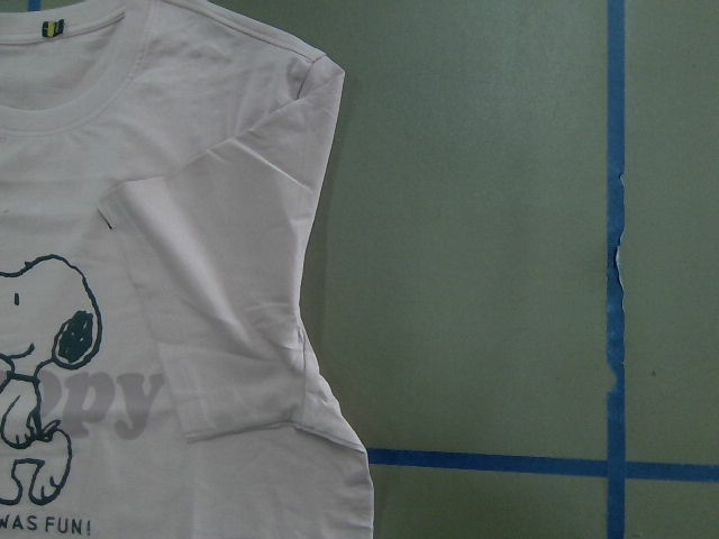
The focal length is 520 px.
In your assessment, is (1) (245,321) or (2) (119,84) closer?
(1) (245,321)

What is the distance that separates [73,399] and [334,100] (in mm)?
267

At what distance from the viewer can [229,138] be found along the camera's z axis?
0.351 metres

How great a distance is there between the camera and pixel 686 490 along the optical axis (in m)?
0.302

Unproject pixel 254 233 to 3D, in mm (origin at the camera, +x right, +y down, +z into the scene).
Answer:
(-70, -23, 342)

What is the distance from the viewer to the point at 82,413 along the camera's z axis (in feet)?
1.136

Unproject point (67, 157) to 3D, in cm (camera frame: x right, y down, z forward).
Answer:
(-20.6, -7.8, 36.5)

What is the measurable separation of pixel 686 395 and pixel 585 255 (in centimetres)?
10.0

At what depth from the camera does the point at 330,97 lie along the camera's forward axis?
34.4cm

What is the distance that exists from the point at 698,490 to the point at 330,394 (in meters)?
0.222

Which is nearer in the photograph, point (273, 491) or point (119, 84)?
point (273, 491)

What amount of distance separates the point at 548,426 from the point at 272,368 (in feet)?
0.569

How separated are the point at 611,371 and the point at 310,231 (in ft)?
0.671

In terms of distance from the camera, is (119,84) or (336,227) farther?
(119,84)

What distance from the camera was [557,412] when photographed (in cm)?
31.4

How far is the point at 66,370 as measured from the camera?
355mm

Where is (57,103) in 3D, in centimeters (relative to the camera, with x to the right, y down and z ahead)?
(-21.6, -11.7, 36.9)

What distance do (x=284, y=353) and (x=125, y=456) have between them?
13.0 centimetres

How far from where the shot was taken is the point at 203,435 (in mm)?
335

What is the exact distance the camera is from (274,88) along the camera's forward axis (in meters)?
0.349

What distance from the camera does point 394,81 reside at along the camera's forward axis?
1.117 ft
